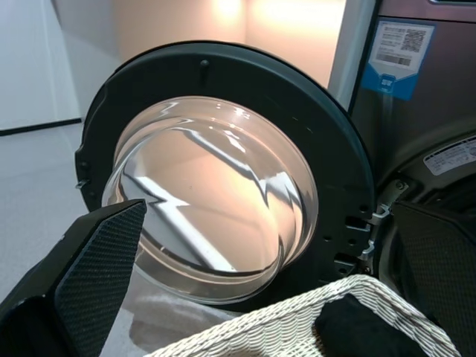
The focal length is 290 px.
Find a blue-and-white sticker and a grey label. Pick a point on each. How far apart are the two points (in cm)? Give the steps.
Blue-and-white sticker: at (402, 48), depth: about 29.6 cm
Grey label: at (453, 155), depth: about 30.0 cm
Difference in the image plane: about 12.3 cm
Depth difference = 30.0 - 29.6 = 0.4 cm
Total distance = sqrt(difference in the image plane^2 + depth difference^2) = sqrt(12.3^2 + 0.4^2) = 12.3 cm
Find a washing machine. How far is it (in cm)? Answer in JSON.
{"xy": [416, 149], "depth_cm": 32.4}
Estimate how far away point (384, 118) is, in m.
0.337
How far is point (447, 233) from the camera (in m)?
0.079
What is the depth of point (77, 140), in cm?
138.9
